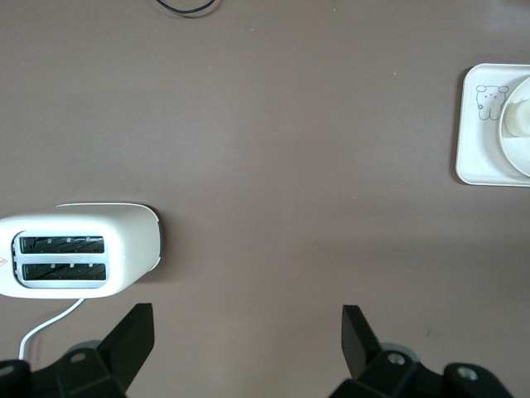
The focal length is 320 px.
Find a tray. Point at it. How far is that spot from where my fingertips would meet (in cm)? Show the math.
Where the fingertips would meet: pixel (247, 324), depth ≈ 16.4 cm
Tray: pixel (472, 142), depth ≈ 60.0 cm
Ahead = object depth - fingertip depth = 60.0 - 16.4 = 43.6 cm
Right of the fingertips ≈ 39.7 cm
Down from the fingertips ≈ -17.6 cm
Straight-line distance = √(ahead² + right² + down²) = √(43.6² + 39.7² + (-17.6)²) = 61.5 cm
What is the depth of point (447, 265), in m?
0.624
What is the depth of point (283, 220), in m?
0.619
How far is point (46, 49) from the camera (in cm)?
59.3
